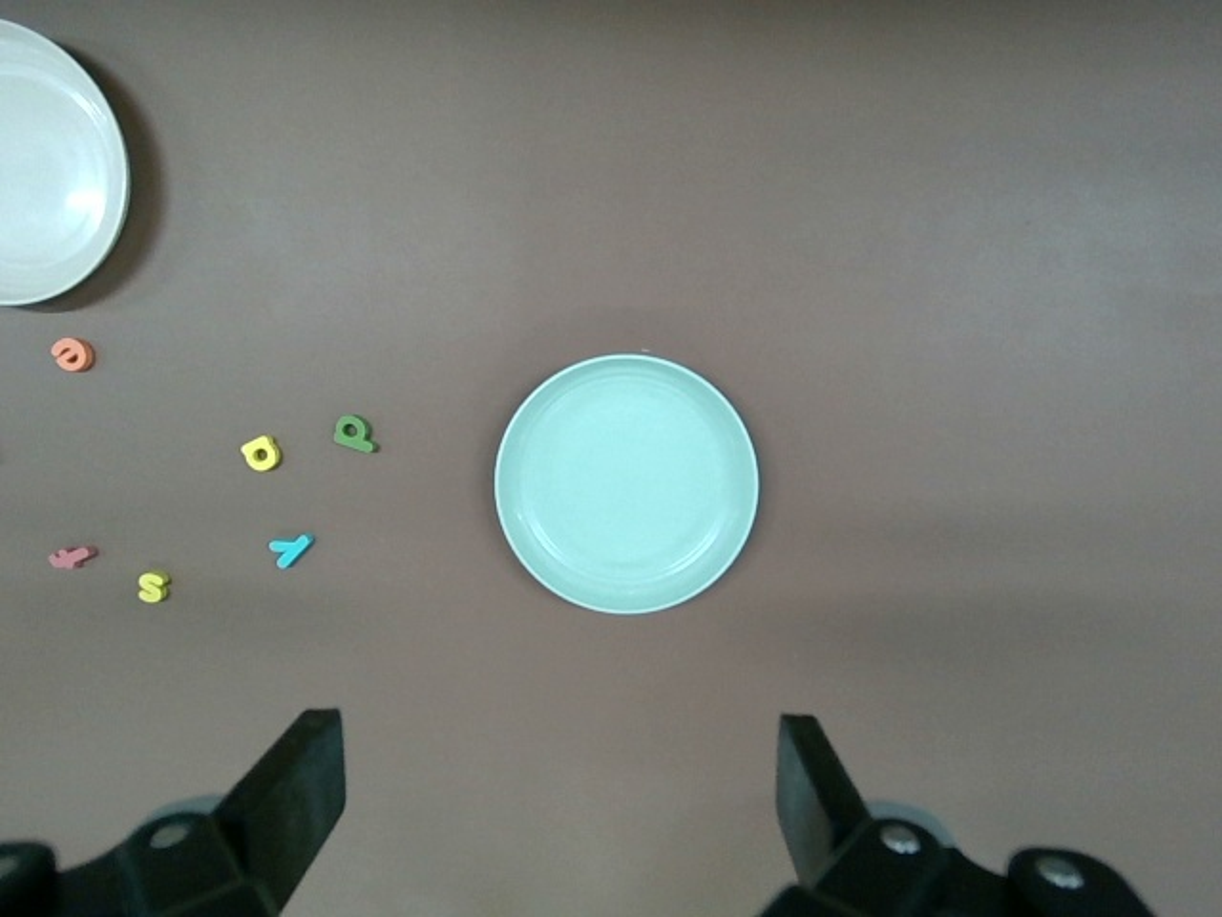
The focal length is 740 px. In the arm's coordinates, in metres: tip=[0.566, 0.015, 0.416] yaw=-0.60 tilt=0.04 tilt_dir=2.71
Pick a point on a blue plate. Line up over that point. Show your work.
Blue plate: pixel (625, 459)
Going straight down, the gripper lands at: (616, 473)
Offset right in the image ≈ 0.007 m
Offset up in the image ≈ 0.011 m
Image right, in the arm's axes = (cos(yaw), sin(yaw)) = (cos(-0.60), sin(-0.60)) = (0.825, -0.565)
Image up, in the arm's axes = (-sin(yaw), cos(yaw)) = (0.565, 0.825)
Move = offset right · image right + offset up · image up = 0.007 · (0.825, -0.565) + 0.011 · (0.565, 0.825) = (0.012, 0.005) m
New position = tip + move = (0.566, 0.015) + (0.012, 0.005) = (0.578, 0.020) m
Length of the move = √(0.012² + 0.005²) = 0.013 m
Lined up already (within 0.02 m)? 0.013 < 0.02, so yes
